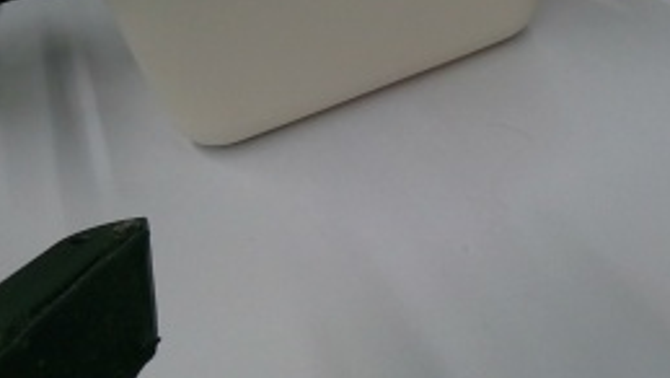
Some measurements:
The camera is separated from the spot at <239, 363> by 9.3 inches.
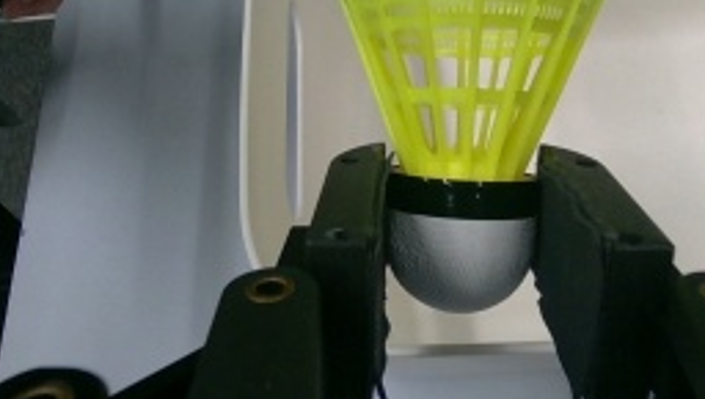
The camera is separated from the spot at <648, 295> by 2.8 inches.
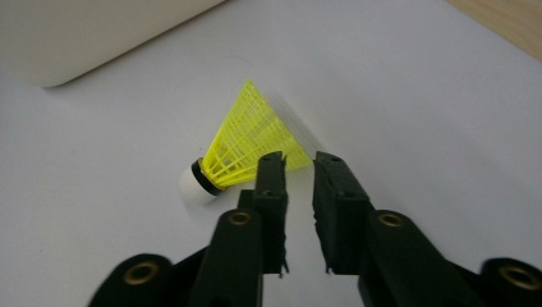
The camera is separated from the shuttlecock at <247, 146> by 6.1 inches.
